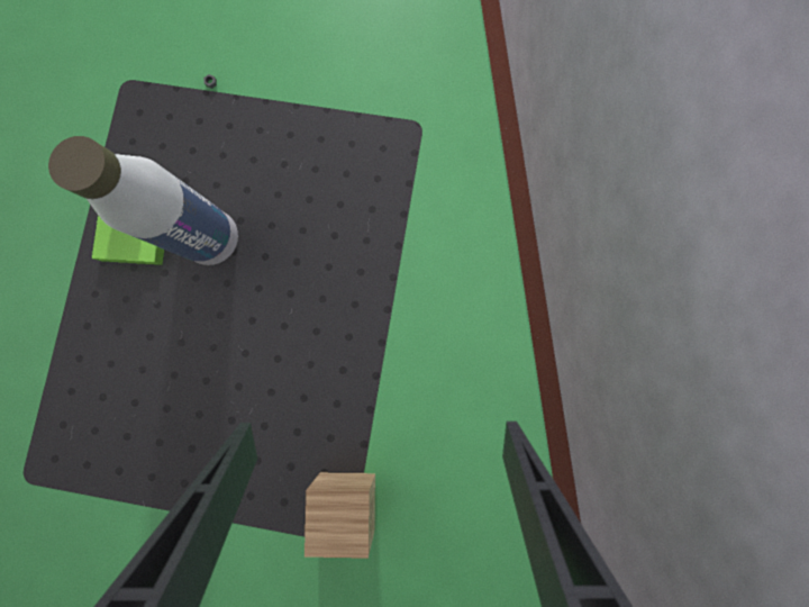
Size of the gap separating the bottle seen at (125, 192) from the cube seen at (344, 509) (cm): 19.5
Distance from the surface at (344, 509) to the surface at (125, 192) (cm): 24.4
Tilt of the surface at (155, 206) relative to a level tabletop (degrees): 69
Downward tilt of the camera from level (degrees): 83
